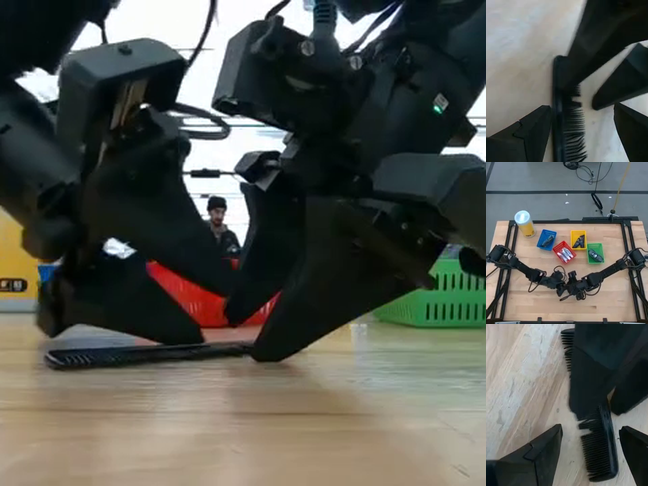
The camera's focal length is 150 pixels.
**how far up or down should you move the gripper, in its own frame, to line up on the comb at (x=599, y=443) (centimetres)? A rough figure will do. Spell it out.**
down one centimetre

